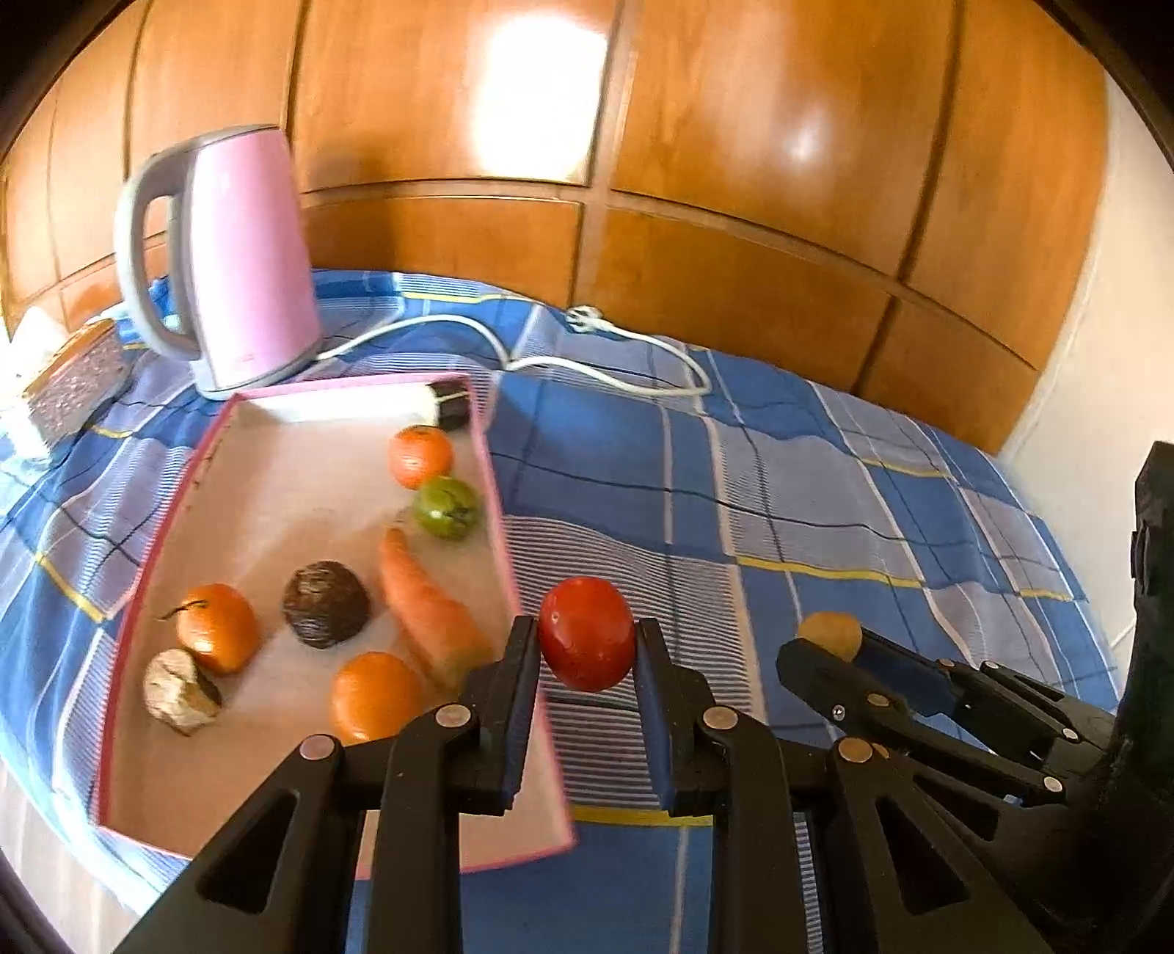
**Judging by depth from the camera, is the red tomato at x=585, y=617 closer or farther than the green fruit at x=446, y=505?**
closer

**When the pink tray at x=287, y=485 is moved to the red tomato at x=585, y=617, does it go right or left in the photo?**
right

**The pink tray at x=287, y=485 is fixed in place. Closer to the camera or farther from it: which way does the orange carrot have to go to reach it?**
farther

**In the photo, compared with the pink tray at x=287, y=485, is the orange carrot down or up?**
down

**Is a gripper opening of 2cm wide enough to fit around the green fruit at x=446, y=505? Yes or no?**
no

**Is the red tomato at x=585, y=617 too wide to fit in the gripper, which opens to 5cm? Yes or no?**
no

